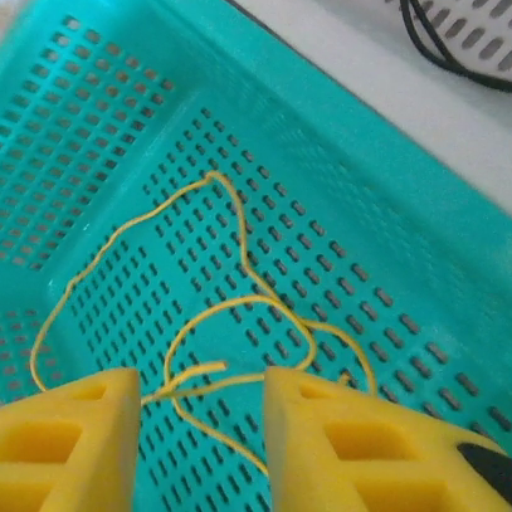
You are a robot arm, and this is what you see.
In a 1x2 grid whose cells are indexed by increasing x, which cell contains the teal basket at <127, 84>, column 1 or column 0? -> column 0
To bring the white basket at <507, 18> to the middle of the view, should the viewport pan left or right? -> right
